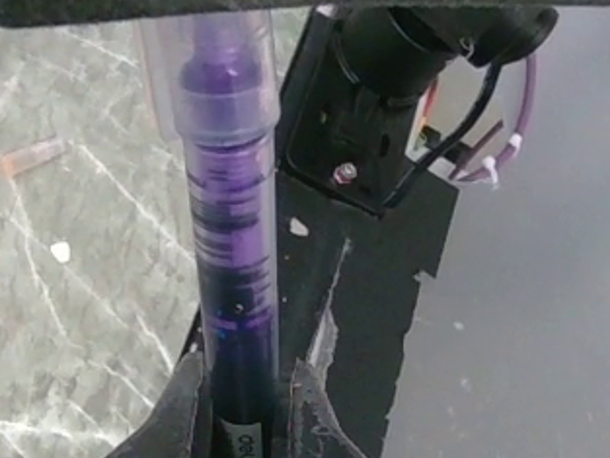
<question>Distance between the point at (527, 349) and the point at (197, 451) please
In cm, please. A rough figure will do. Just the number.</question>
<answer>44</answer>
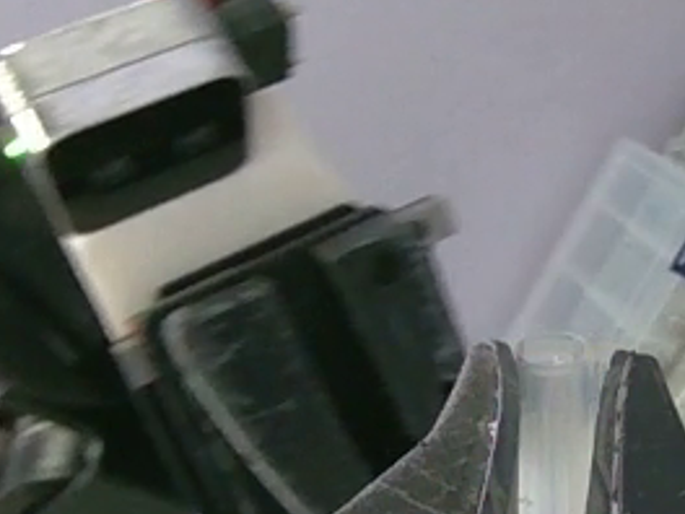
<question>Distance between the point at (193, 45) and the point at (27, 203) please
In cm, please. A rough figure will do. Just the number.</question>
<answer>10</answer>
